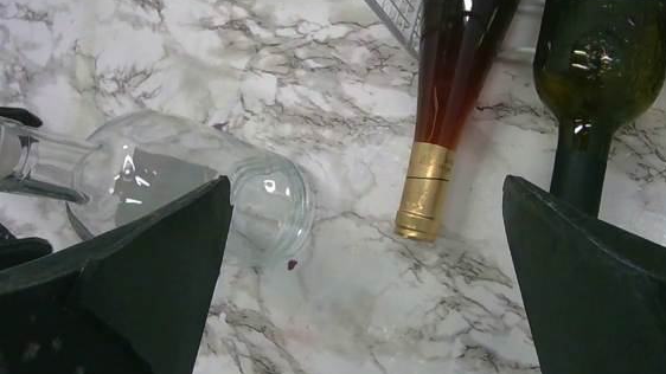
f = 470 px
If this photo were rotated 90 degrees clockwise, would the dark green bottle @ (601, 57) end up nearer the bottom or top?
bottom

Placing a thin print of this photo face down on a lightbox and looking down through the paper, which side would the dark green bottle @ (601, 57) appear on: right or left?
left

Reading the image from its top edge downward, does the gold cap @ (430, 167) come after the dark green bottle @ (601, 57)?
yes

Suppose a haze effect is added that grows stronger toward the top of the picture; which of the gold cap @ (430, 167) or the dark green bottle @ (601, 57) looks hazier?
the dark green bottle

